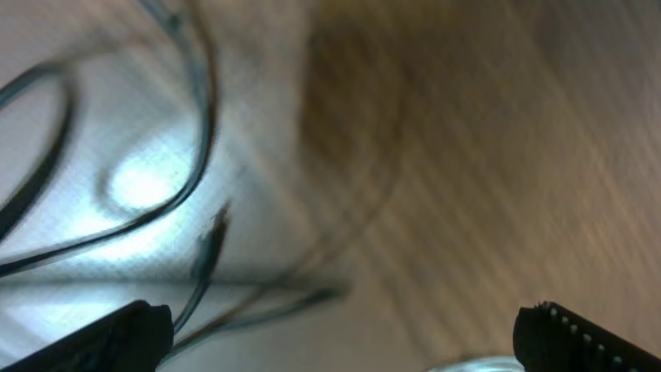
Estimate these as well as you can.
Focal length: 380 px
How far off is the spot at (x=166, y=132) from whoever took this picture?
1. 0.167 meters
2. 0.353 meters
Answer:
1.
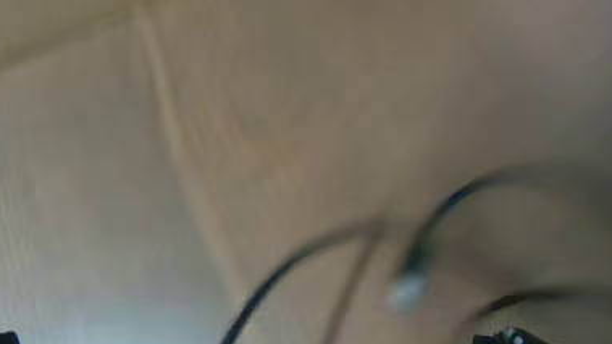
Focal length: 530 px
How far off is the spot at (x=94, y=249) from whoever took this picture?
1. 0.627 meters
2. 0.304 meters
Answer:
2.
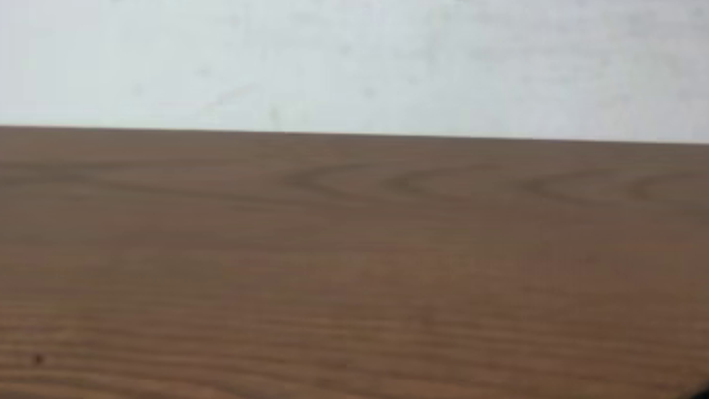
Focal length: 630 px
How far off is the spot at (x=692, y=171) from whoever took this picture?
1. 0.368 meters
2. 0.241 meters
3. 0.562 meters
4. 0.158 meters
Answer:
3.
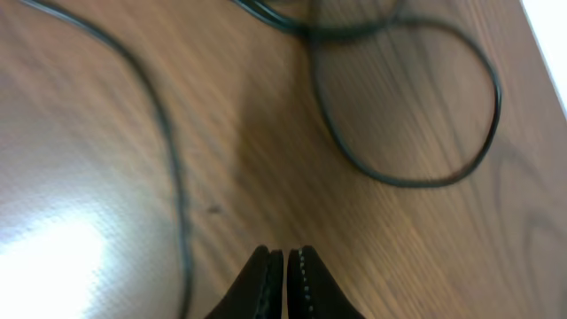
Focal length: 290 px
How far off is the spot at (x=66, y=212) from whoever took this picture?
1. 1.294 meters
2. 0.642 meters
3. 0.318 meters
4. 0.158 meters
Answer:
4.
